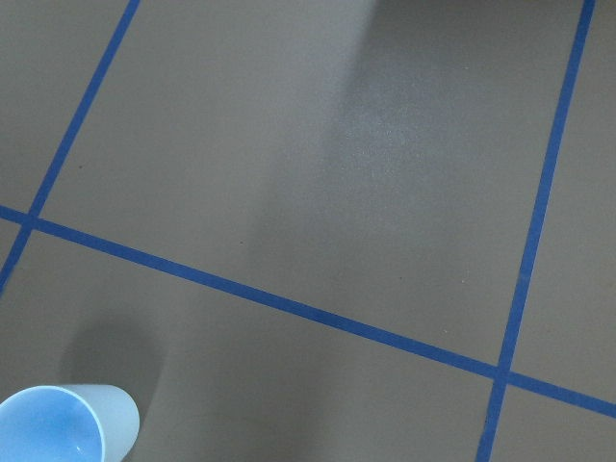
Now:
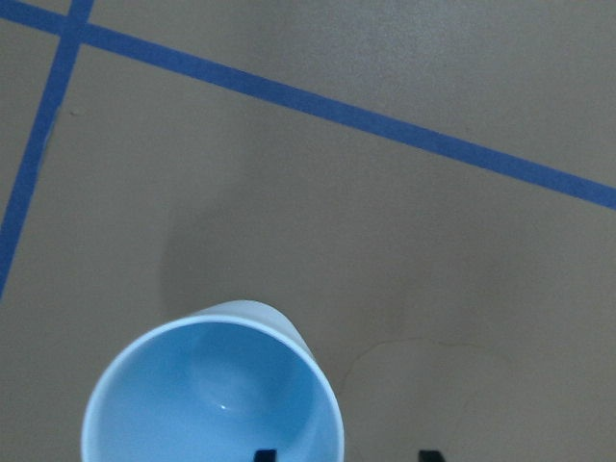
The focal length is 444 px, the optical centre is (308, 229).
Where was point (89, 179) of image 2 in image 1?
[26, 307]
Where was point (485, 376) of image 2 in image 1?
[259, 441]
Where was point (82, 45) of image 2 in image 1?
[33, 230]
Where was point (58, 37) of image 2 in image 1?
[19, 225]
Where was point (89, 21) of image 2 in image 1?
[39, 217]
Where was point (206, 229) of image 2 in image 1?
[91, 339]
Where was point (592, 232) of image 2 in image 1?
[329, 346]
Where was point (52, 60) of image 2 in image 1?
[15, 238]
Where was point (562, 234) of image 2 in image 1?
[310, 346]
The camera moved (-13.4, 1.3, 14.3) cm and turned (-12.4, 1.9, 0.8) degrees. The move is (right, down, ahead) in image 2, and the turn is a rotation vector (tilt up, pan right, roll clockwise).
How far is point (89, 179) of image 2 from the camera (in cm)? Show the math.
Match in image 1: (26, 307)
Lens distortion: small
Corrected for the turn = (26, 307) rotated by (12.4, -1.9, -0.8) degrees = (10, 215)
Parallax in x = 10 − 89 = -79 px
Pixels from centre = 10 − 308 = -298 px
Depth = (focal length × move right − pixels from centre × move ahead) / parallax = (444 × (-13.4) − (-298) × 14.3) / (-79) = (-5949.6 − (-4261.4)) / (-79) = -1688.2 / (-79) = 21.4 cm
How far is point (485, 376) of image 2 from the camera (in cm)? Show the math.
Match in image 1: (259, 441)
Lens distortion: small
Corrected for the turn = (259, 441) rotated by (12.4, -1.9, -0.8) degrees = (250, 334)
Parallax in x = 250 − 485 = -235 px
Pixels from centre = 250 − 308 = -58 px
Depth = (focal length × move right − pixels from centre × move ahead) / parallax = (444 × (-13.4) − (-58) × 14.3) / (-235) = (-5949.6 − (-829.4)) / (-235) = -5120.2 / (-235) = 21.8 cm
